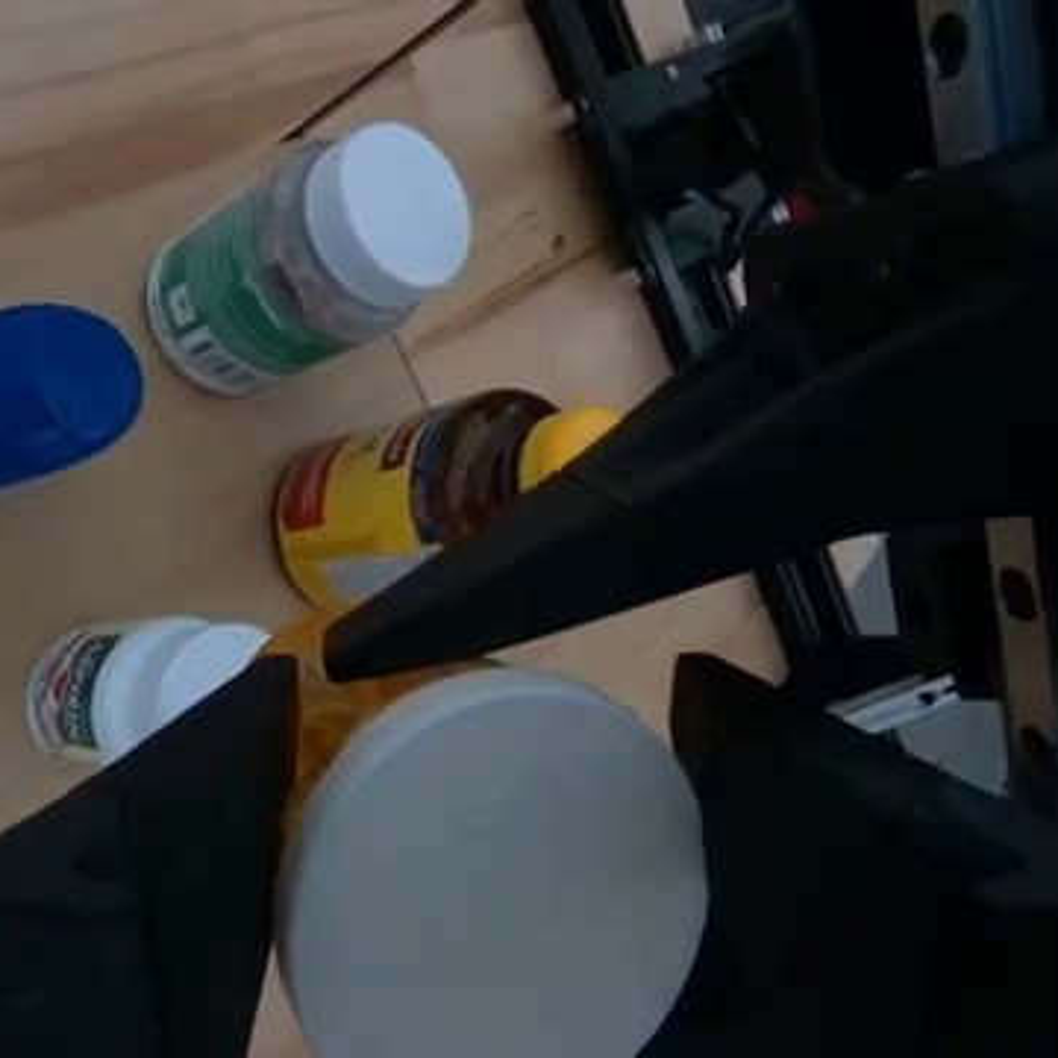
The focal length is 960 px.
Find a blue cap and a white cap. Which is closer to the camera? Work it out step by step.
Blue cap: at (7, 398), depth ≈ 21.6 cm
White cap: at (386, 201), depth ≈ 26.8 cm
Comparison: 21.6 < 26.8
Answer: blue cap
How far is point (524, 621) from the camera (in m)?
0.102
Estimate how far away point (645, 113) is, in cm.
57.2
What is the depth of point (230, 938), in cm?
7.7
